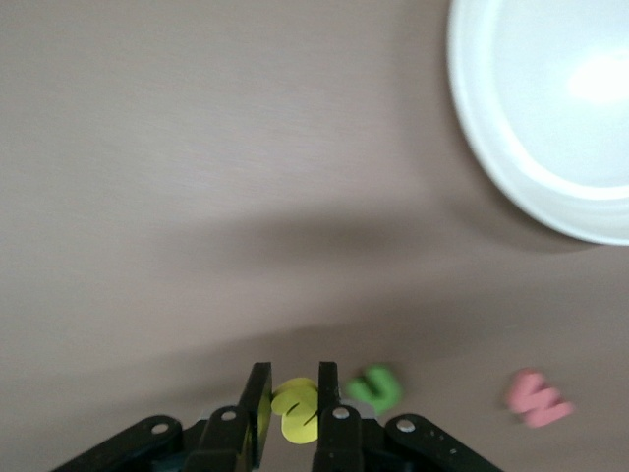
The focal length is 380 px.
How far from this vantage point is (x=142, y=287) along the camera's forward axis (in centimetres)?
20.9

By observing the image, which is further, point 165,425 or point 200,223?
point 200,223

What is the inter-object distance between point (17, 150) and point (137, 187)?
0.063 meters

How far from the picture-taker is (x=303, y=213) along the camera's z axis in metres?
0.208

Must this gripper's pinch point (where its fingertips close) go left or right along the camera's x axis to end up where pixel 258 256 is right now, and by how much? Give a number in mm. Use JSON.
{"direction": "left", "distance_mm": 22}

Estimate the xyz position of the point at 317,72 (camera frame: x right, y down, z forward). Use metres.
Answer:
(0.000, -0.088, 0.198)

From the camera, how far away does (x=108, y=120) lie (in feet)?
0.643

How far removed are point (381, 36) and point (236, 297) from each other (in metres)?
0.159

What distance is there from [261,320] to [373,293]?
0.065 m

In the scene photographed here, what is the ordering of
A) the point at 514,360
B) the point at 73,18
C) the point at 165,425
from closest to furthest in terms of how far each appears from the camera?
the point at 165,425
the point at 73,18
the point at 514,360

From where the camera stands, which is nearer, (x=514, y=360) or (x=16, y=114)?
(x=16, y=114)

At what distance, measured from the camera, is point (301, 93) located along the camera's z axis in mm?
199

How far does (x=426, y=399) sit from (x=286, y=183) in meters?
0.151

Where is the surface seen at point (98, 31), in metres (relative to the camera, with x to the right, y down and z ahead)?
(-0.110, -0.105, 0.190)

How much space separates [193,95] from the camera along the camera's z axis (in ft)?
0.645

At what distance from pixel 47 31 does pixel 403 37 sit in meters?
0.180

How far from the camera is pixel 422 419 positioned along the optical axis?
11.2 centimetres

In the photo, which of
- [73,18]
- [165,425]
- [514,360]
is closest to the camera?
[165,425]

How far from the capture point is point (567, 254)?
21.9 cm

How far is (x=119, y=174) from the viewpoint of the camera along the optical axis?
20.0 centimetres

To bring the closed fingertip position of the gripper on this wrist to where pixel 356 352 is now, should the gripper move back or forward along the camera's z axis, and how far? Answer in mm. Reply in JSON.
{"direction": "forward", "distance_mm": 56}

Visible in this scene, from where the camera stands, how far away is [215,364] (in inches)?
8.53

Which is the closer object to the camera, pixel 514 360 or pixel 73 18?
pixel 73 18

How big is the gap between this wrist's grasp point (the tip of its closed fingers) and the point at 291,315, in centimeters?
5.5

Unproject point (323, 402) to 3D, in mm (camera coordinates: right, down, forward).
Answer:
(2, 54, 127)

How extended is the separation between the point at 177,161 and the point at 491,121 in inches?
6.51

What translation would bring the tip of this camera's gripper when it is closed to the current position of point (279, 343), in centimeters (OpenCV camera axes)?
(-1.1, -0.3, 5.3)
